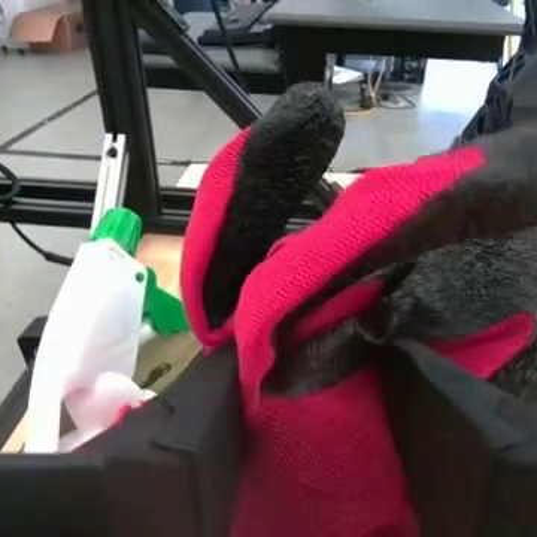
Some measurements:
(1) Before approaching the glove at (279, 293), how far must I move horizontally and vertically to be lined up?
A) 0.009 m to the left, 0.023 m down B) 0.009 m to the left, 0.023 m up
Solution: B) 0.009 m to the left, 0.023 m up
